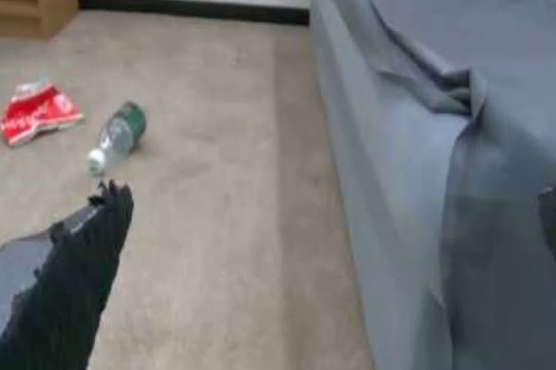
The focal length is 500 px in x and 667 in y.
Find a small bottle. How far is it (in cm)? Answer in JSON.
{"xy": [122, 133], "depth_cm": 98.1}
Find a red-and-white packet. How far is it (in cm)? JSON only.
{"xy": [39, 107], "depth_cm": 107.0}
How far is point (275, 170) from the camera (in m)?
1.016
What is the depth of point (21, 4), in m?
1.492
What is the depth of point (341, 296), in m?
0.748
